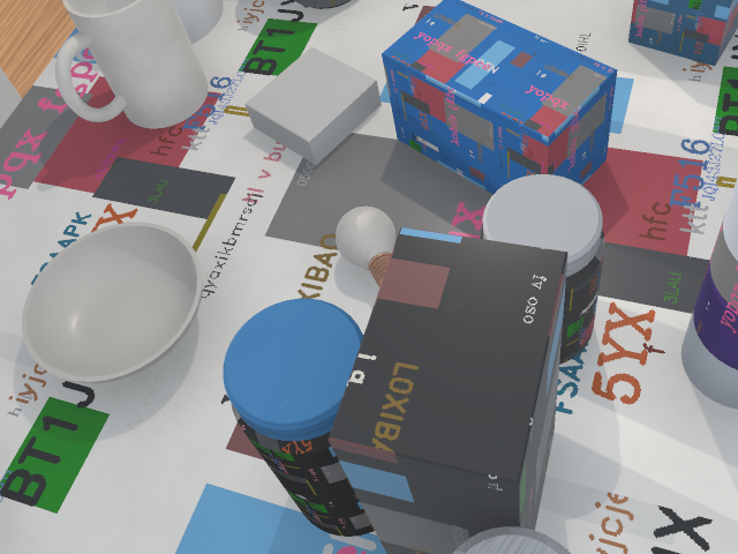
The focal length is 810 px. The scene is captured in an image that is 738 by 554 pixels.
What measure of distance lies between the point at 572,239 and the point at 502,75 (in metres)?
0.14

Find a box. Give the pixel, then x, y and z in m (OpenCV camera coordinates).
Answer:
(454, 390), at (0.029, 0.038, 0.273)

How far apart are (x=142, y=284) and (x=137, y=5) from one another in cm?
18.2

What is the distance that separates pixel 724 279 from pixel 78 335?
0.37m

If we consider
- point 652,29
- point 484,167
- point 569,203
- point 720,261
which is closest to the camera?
point 720,261

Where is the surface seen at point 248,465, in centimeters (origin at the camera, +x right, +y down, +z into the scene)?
(-6.7, 10.5, 45.2)

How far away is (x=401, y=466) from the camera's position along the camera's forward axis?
273 mm

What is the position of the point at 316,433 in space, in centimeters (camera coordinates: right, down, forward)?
(-2.0, 6.0, 31.4)

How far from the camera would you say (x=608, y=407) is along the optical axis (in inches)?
17.21

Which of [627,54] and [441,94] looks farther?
[627,54]

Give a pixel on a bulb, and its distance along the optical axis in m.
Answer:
[367, 239], 0.484 m

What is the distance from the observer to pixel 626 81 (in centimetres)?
56.5

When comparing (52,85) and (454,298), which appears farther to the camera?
(52,85)

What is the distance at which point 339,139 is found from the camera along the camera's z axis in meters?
0.57

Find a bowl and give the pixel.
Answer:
(113, 302)

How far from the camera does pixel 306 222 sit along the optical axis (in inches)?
21.28

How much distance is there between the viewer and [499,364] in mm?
276

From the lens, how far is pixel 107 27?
1.754 feet

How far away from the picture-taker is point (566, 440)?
0.43 meters

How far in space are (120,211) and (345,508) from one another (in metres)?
0.30
